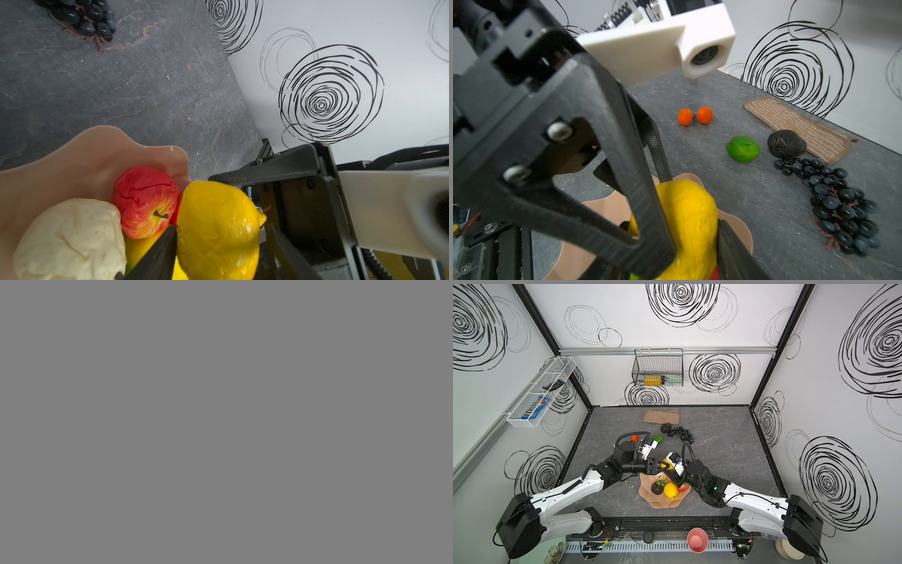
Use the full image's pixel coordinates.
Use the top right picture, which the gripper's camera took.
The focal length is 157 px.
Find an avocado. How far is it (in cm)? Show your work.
Location: (786, 144)
Endpoints: (783, 129), (790, 159)
Span in pixels = √((790 − 783)² + (159 − 129)²) = 31 px
Real span ≈ 6.1 cm
Depth = focal length × real span ÷ span in pixels = 157 × 6.1 ÷ 31 = 30.9 cm
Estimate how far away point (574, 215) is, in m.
0.061
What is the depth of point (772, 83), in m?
0.570
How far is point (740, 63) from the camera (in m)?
0.644
